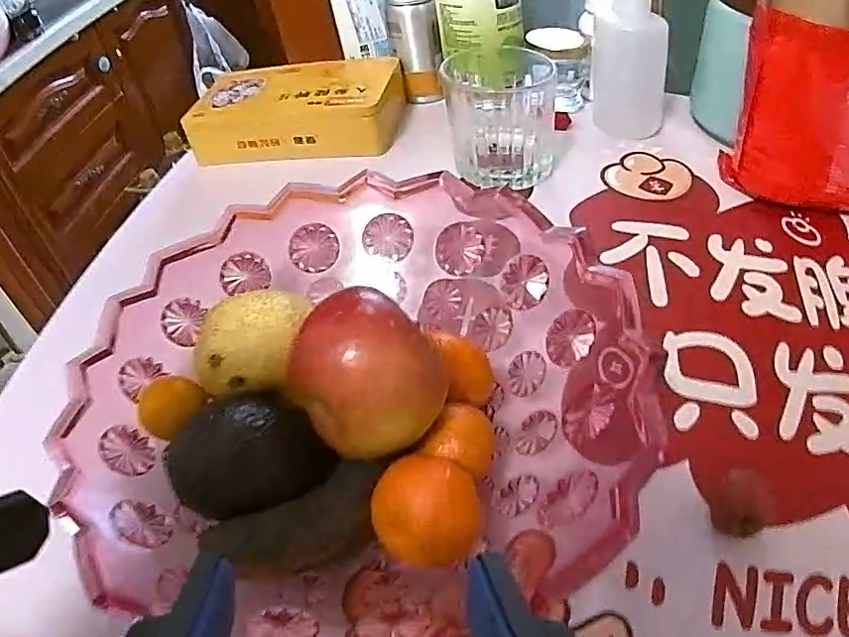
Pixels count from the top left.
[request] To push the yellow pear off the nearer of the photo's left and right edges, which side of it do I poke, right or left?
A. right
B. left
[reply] A. right
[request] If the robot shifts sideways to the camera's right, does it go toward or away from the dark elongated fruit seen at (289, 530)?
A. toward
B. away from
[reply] B. away from
